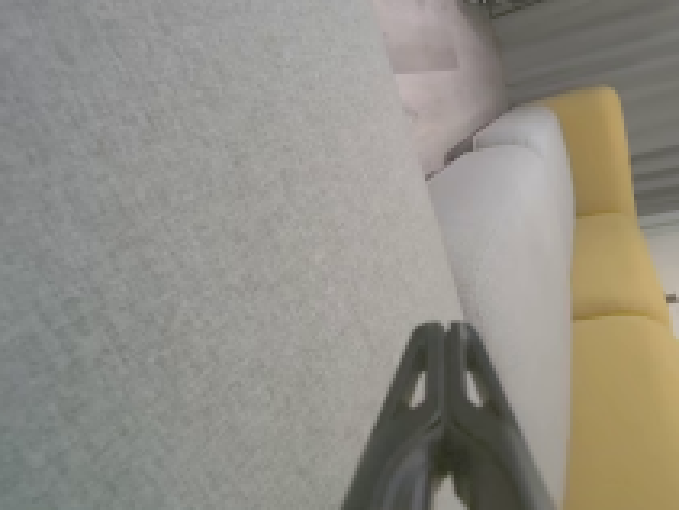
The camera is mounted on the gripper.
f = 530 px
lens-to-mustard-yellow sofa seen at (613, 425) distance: 109 cm
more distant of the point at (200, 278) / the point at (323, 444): The point at (323, 444)
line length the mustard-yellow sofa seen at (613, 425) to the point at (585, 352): 36 cm
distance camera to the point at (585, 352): 142 cm
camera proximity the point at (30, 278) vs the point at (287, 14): The point at (30, 278)
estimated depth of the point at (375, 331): 24 cm
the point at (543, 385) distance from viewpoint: 75 cm
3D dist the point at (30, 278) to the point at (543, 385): 76 cm
